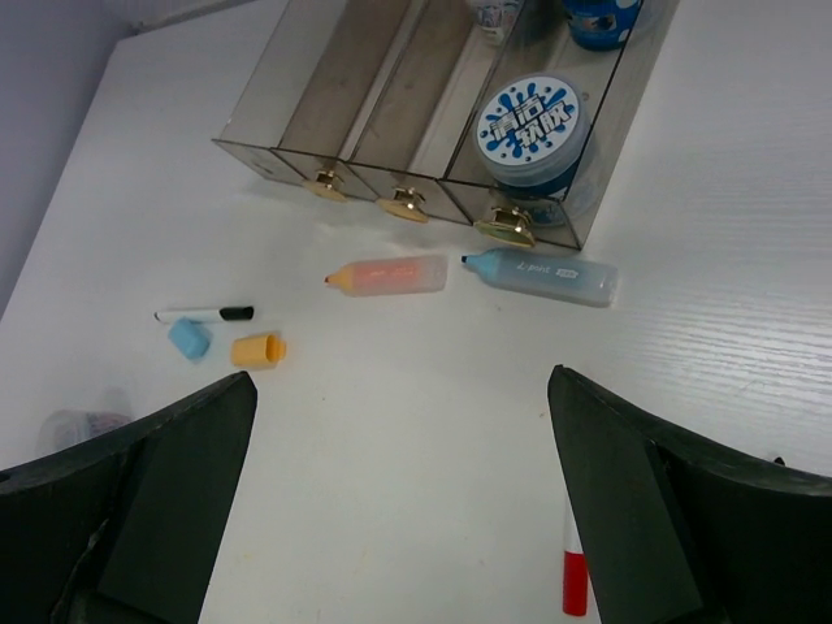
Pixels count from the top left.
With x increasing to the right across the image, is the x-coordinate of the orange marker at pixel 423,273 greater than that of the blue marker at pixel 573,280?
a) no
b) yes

a) no

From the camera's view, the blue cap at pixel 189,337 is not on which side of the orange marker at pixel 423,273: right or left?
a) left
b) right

b) right

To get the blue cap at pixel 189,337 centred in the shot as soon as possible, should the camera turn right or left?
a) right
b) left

b) left

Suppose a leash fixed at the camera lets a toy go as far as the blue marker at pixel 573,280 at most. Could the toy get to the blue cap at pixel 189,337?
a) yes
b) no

b) no

